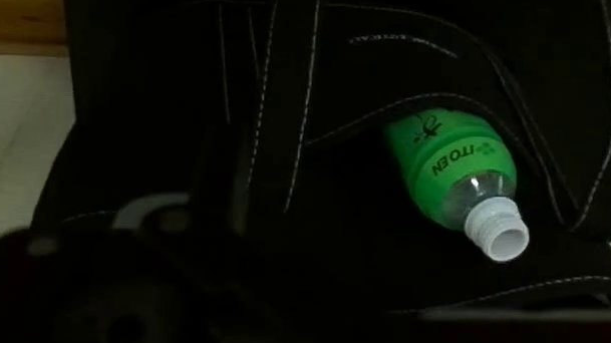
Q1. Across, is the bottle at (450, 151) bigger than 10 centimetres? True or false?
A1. false

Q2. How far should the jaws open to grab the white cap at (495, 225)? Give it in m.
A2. ~0.035 metres

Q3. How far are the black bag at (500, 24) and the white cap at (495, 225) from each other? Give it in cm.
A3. ~31.2 centimetres

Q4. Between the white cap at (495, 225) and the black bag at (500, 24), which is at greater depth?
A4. the black bag

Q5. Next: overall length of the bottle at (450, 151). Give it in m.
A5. ~0.099 metres

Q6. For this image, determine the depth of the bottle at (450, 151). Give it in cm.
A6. ~42.5 centimetres

